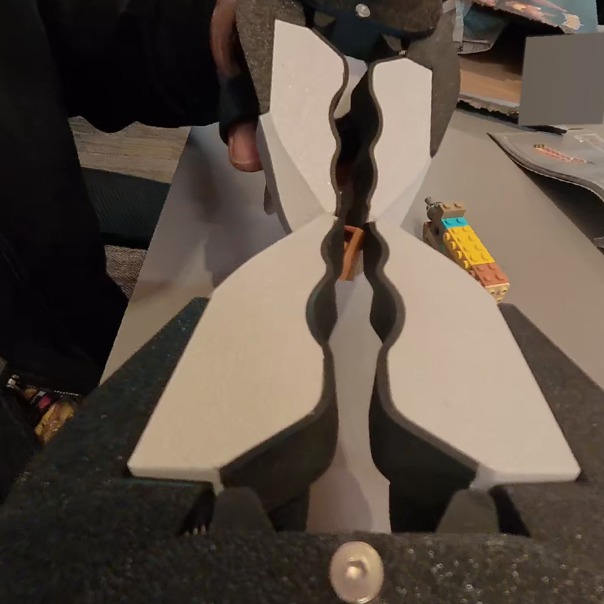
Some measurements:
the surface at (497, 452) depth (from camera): 65 millimeters
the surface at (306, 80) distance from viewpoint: 154 millimeters
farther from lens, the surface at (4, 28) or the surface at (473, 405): The surface at (4, 28)
